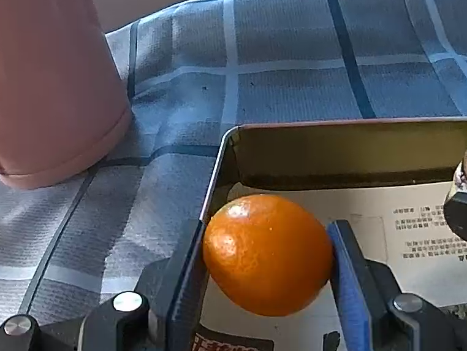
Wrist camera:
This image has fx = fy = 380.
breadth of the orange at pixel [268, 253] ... 3.7 centimetres
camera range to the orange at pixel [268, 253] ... 9.6 centimetres
